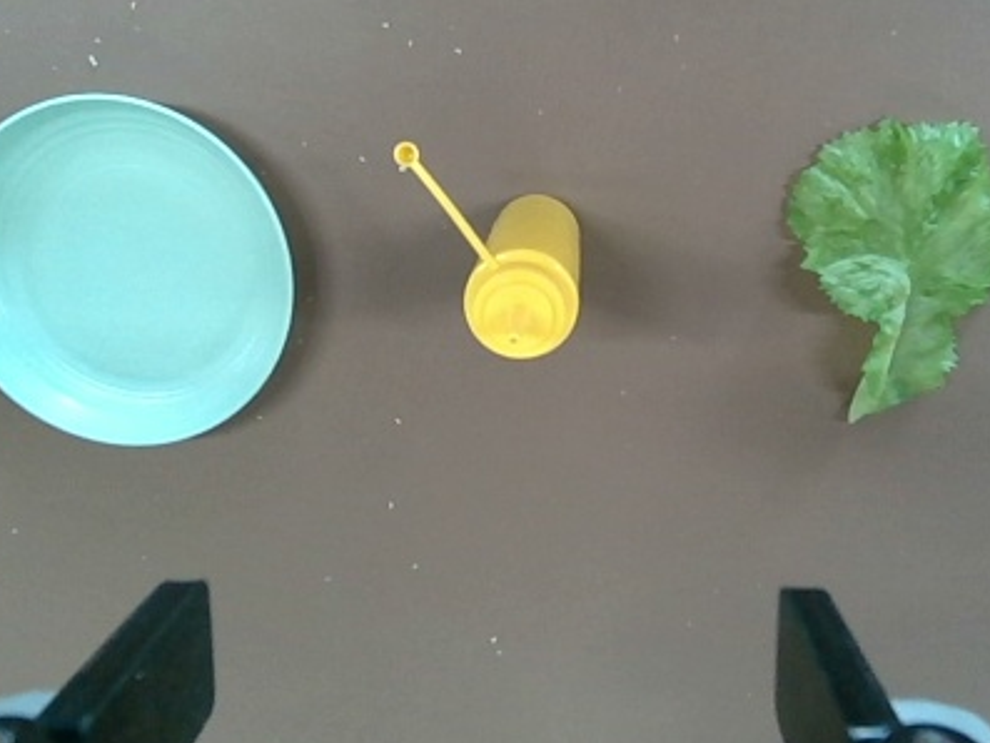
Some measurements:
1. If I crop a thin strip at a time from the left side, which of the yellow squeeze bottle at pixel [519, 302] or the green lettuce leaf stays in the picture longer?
The green lettuce leaf.
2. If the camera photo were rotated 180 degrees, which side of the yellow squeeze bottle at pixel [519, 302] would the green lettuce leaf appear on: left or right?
Left.
